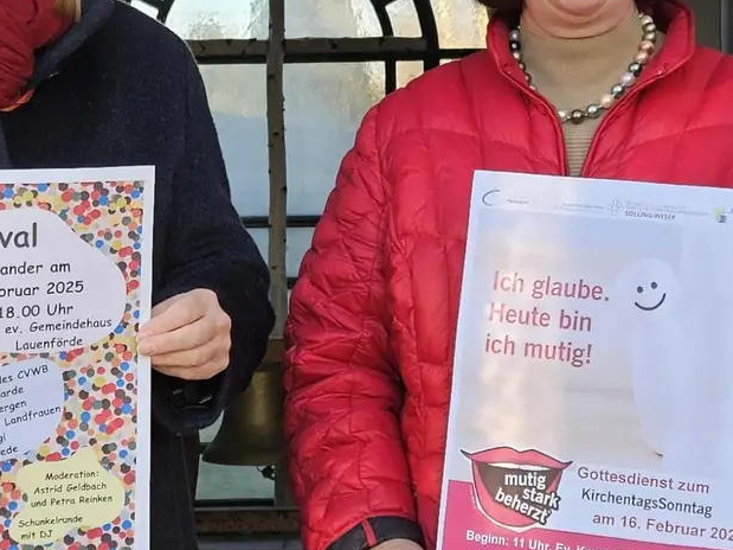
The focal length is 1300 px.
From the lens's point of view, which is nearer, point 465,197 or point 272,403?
point 465,197

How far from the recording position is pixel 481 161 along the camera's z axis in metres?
1.44

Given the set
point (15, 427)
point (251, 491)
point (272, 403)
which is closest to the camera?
point (15, 427)

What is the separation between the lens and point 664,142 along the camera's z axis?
1.42 m

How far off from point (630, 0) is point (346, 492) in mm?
644

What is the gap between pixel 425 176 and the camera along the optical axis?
1.44 metres

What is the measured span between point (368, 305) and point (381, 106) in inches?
9.4

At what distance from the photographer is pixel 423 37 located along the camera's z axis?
768 centimetres

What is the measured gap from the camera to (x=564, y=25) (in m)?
1.48

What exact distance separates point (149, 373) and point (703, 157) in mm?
637

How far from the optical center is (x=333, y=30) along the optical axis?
778 centimetres

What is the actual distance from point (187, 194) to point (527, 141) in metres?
0.39

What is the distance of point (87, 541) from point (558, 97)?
2.33ft

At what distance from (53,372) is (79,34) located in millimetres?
361

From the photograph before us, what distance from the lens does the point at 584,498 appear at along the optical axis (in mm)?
1388

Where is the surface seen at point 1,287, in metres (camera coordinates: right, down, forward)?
(-0.37, 0.01, 1.30)

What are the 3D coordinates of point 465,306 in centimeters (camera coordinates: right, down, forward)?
(10, 3, 139)

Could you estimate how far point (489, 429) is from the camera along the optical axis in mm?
1392

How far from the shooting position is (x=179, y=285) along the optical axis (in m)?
1.45

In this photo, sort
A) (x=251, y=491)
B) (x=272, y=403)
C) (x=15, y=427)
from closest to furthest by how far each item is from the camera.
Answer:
(x=15, y=427)
(x=272, y=403)
(x=251, y=491)

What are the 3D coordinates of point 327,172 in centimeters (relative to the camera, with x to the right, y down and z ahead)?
(-24, -63, 792)

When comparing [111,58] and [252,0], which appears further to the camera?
[252,0]

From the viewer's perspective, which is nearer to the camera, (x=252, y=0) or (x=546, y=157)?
(x=546, y=157)
